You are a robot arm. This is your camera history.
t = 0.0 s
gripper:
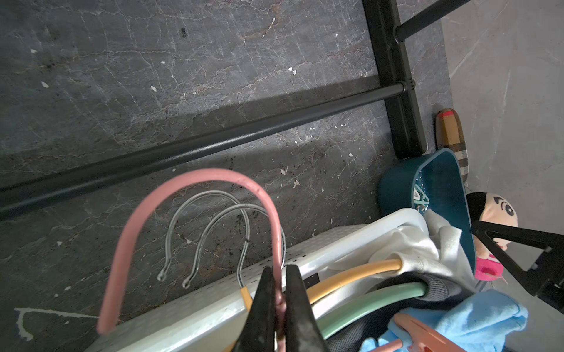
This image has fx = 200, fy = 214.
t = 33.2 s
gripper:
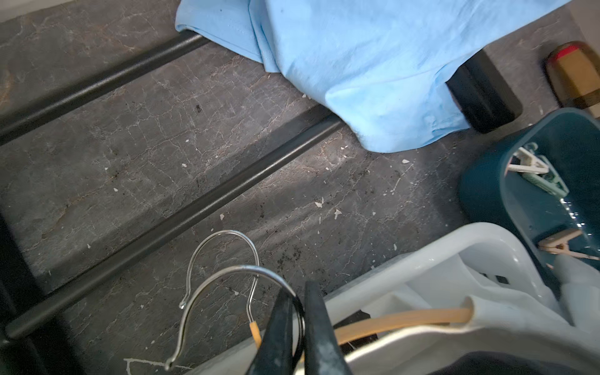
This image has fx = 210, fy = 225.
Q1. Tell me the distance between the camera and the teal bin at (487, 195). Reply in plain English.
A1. Roughly 8.8 inches from the viewpoint.

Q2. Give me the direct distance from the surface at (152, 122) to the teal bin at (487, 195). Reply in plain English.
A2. Approximately 14.8 inches.

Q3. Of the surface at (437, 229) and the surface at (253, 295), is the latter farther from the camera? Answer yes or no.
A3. No

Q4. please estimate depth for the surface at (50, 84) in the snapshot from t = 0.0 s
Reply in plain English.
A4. Close to 6.1 inches.

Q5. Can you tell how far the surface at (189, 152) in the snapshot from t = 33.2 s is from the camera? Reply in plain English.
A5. I'd estimate 9.4 inches.

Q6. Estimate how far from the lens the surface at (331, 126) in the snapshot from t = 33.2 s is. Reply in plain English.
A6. Close to 9.1 inches.

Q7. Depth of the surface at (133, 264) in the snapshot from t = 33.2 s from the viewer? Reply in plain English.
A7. I'd say 7.5 inches.

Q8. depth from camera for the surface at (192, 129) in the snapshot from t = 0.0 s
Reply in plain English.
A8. It's about 8.0 inches away.

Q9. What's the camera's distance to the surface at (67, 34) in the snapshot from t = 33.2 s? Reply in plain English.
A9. Maybe 9.4 inches.

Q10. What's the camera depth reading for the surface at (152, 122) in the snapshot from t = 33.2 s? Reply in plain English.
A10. I'd estimate 9.4 inches.

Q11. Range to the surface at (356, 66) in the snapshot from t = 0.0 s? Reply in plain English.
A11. Looks like 12.8 inches.

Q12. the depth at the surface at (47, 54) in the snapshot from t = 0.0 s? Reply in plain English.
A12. 6.1 inches, roughly.

